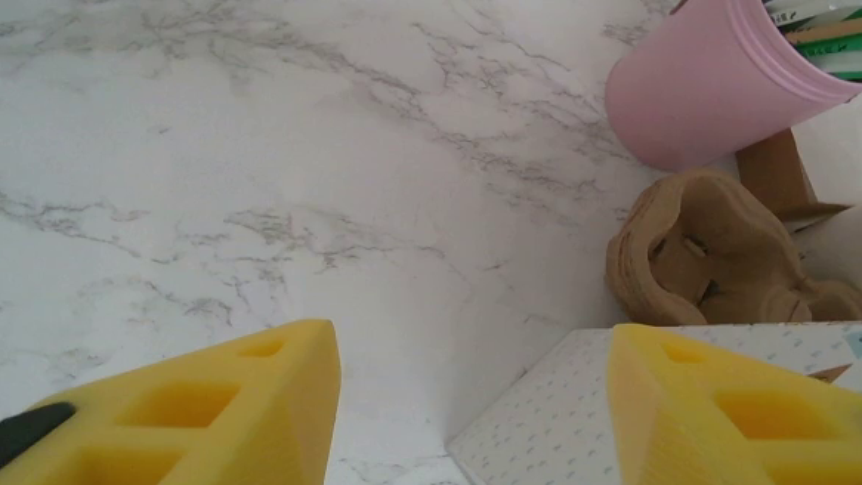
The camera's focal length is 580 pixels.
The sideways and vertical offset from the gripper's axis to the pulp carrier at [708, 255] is 6.1in to the right and 6.4in down.
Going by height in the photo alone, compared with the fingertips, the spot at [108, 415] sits lower.
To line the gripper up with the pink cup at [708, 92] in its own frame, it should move 5.5in to the right and 2.2in down.
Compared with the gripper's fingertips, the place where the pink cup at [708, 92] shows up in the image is higher.
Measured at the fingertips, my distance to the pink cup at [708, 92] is 11.9in.
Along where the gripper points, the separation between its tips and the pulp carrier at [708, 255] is 9.6in.
